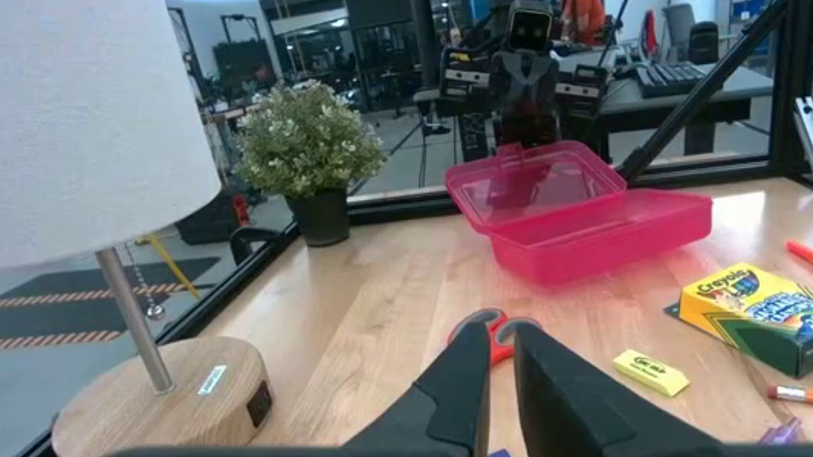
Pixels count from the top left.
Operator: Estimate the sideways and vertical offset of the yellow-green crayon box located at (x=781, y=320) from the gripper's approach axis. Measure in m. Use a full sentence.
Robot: The alignment correction needed for the yellow-green crayon box located at (x=781, y=320) in the end effector's frame is 0.216 meters right and 0.100 meters down.
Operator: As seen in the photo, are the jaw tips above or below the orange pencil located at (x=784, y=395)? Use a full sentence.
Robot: The jaw tips appear above the orange pencil located at (x=784, y=395) in the photo.
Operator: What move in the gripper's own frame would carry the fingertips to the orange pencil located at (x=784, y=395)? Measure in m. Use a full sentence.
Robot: The hand-frame displacement from the fingertips to the orange pencil located at (x=784, y=395) is 0.194 meters right, 0.128 meters down and 0.164 meters forward.
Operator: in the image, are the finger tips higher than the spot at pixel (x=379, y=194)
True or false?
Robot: False.
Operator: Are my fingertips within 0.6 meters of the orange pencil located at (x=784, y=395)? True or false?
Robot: True
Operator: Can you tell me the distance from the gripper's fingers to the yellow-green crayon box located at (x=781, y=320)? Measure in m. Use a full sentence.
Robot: Distance from the claw tips to the yellow-green crayon box located at (x=781, y=320) is estimated at 0.319 meters.
